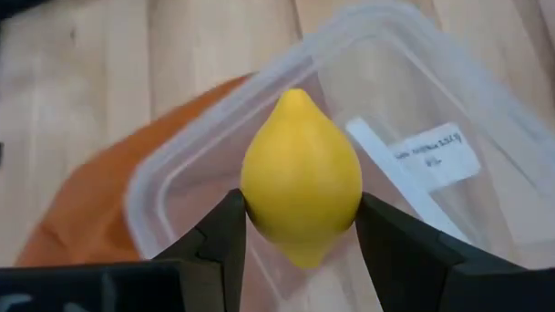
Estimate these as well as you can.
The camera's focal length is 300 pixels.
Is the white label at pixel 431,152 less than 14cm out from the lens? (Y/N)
N
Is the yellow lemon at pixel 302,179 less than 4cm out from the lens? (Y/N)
N
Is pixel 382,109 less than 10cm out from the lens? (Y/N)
N
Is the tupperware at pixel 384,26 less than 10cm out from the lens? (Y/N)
N
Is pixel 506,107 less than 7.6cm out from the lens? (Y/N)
N
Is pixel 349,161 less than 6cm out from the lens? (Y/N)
N
